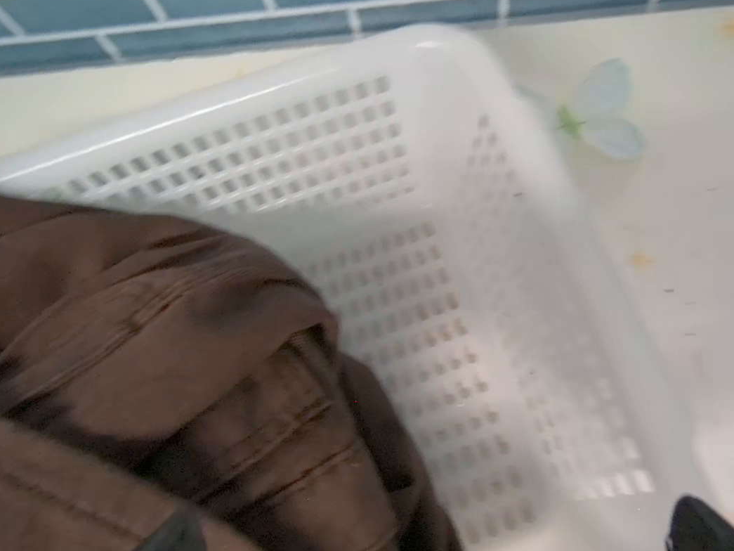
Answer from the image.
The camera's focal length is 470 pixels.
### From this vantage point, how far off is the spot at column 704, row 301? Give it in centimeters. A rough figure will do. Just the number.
25

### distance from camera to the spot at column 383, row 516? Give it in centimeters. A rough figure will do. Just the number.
18

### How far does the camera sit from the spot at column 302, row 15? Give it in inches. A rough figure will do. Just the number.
15

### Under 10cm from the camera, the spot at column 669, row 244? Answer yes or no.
no

